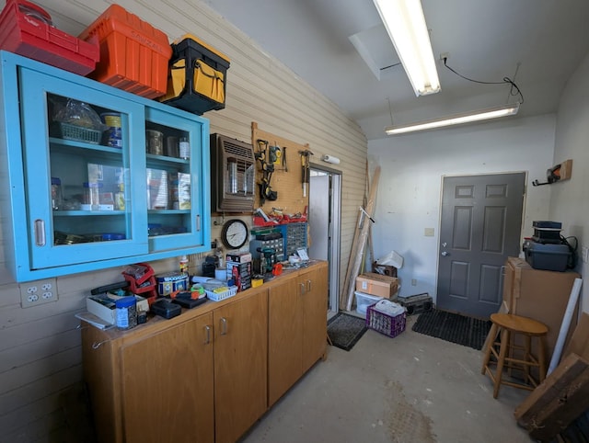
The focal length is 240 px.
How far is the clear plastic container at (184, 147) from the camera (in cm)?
143.9
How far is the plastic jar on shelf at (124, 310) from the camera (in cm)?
108.5
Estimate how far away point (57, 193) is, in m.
1.024
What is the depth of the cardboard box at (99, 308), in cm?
115.9
